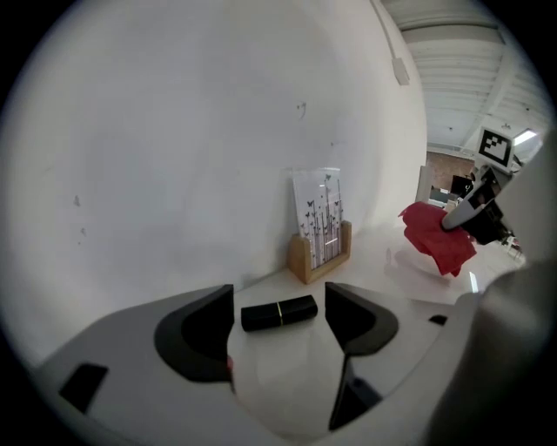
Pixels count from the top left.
Prompt: Who's closer to the camera, the point at (x=336, y=144) or the small black tube at (x=278, y=313)?
Response: the small black tube at (x=278, y=313)

Prompt: Assess if the point at (x=318, y=207) is at a larger distance from the camera than the point at (x=189, y=233). Return a boolean.
Response: true

Prompt: What's the depth of the point at (x=256, y=270) in this frame?
Response: ~0.154 m

Prompt: In terms of distance to the camera, which is greater: the point at (x=250, y=236) or the point at (x=395, y=229)?
Response: the point at (x=395, y=229)

Prompt: What's the range from the camera to the point at (x=369, y=226)?
Response: ~0.290 m

Prompt: Compute the norm of the vector from the small black tube at (x=278, y=313) to the point at (x=395, y=229).
Response: ~0.388 m

